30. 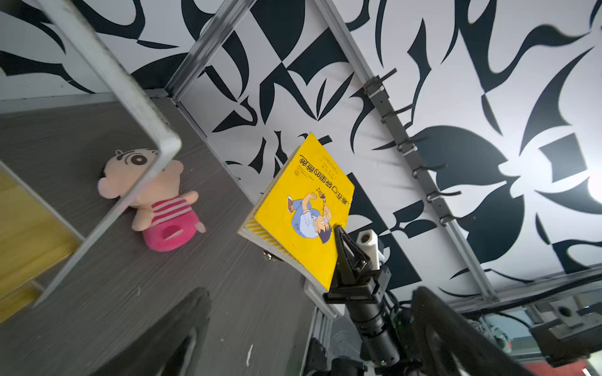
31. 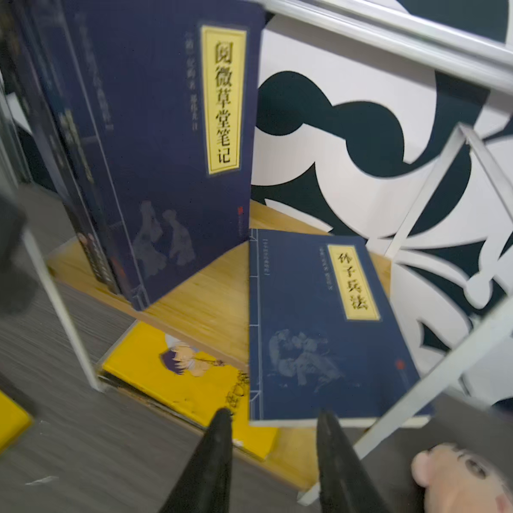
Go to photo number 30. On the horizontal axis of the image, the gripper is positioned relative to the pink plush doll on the right.
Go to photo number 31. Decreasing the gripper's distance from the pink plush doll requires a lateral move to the right.
